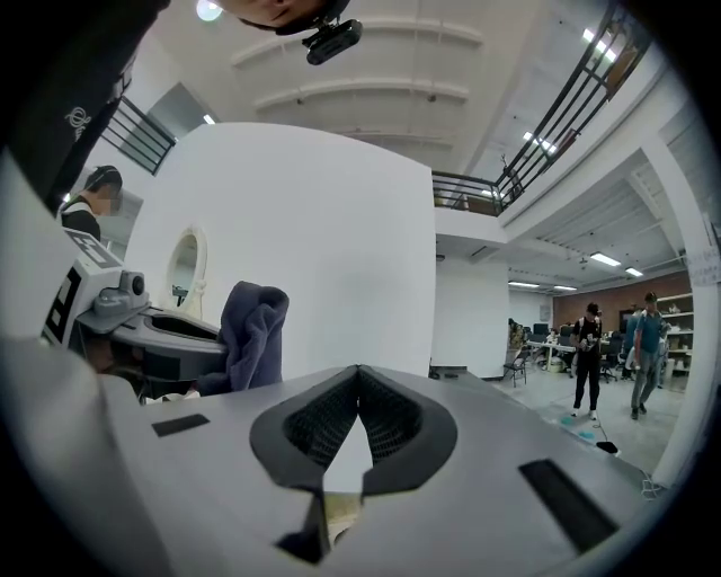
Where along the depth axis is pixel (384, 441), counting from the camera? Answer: 7.4cm
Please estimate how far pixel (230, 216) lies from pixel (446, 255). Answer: 379.9cm
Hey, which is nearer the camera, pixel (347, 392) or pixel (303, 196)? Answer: pixel (347, 392)
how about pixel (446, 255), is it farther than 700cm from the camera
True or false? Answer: false
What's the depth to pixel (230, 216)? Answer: 95.0cm
